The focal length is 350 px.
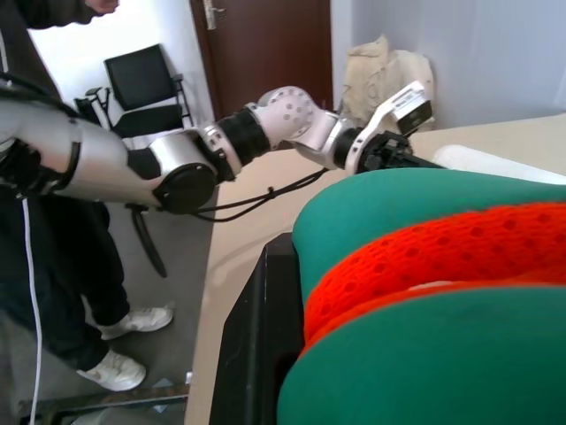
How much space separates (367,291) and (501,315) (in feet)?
0.068

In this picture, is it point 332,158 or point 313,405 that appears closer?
point 313,405

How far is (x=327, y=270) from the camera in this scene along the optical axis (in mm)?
66

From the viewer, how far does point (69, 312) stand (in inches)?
32.51

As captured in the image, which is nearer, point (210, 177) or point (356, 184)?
point (356, 184)

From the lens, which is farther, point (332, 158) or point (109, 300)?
point (109, 300)

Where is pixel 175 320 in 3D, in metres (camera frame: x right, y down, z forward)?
(-0.315, 0.336, 1.075)

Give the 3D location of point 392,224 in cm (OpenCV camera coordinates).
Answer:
(2.2, 0.2, 6.7)

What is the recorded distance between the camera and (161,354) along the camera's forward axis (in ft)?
3.263

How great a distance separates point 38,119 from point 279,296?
0.915ft

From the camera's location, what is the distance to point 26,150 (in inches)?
9.97

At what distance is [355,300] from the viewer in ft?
0.206

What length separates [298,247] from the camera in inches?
3.05

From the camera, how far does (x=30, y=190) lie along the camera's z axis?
10.48 inches

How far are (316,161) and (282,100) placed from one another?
0.267 feet

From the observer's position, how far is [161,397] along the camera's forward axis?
0.897 m

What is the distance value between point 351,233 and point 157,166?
0.948 ft
